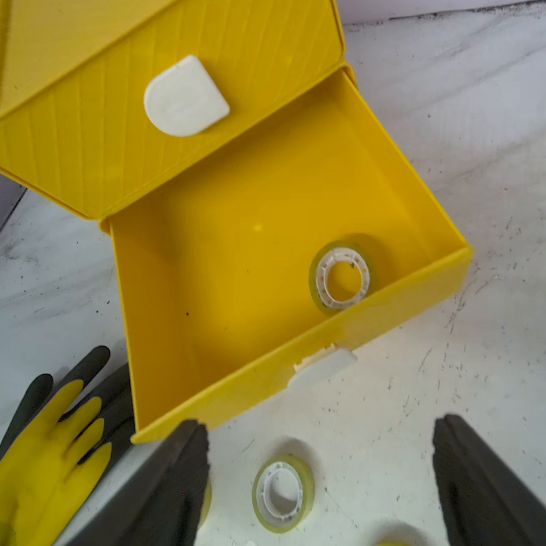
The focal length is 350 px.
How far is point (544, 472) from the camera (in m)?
0.220
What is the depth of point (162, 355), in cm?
20.9
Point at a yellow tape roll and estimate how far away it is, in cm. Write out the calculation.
Pixel: (279, 511)
Opposite edges: (252, 493), (314, 493)
Span in the image = 314 - 252 = 62 px
True span: about 4.5 cm
Distance from the camera = focal length * true span / span in the image = 350 * 4.5 / 62 = 25.4 cm
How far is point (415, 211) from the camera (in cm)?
22.3
